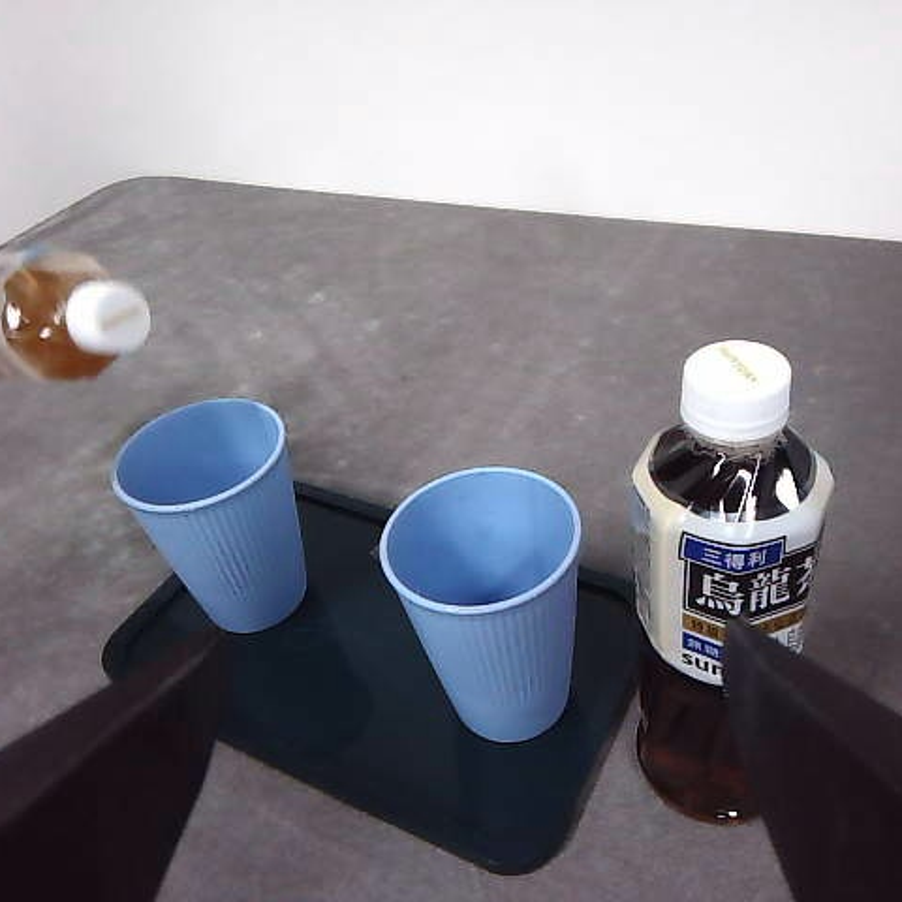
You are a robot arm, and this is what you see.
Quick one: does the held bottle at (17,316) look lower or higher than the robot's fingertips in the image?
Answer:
The held bottle at (17,316) is higher in the image.
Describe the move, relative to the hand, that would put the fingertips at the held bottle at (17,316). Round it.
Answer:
It's 15 cm to the left, 1 cm up and 17 cm forward.
